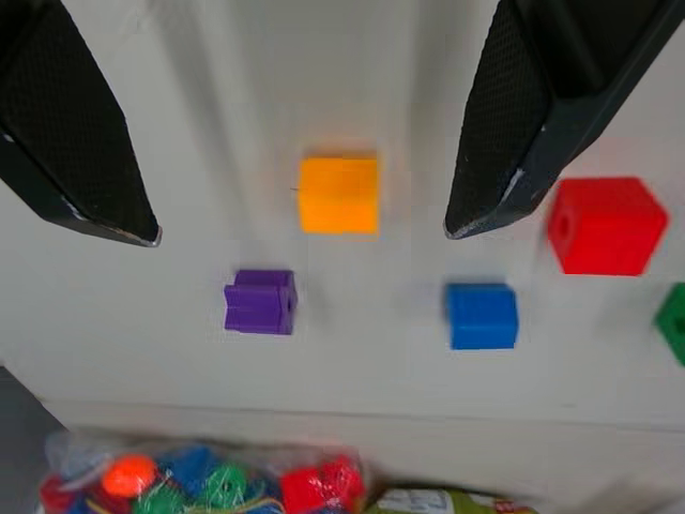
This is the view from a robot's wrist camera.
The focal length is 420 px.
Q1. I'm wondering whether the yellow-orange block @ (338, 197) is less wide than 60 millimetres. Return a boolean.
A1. True

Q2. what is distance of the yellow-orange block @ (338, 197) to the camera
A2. Approx. 160 millimetres.

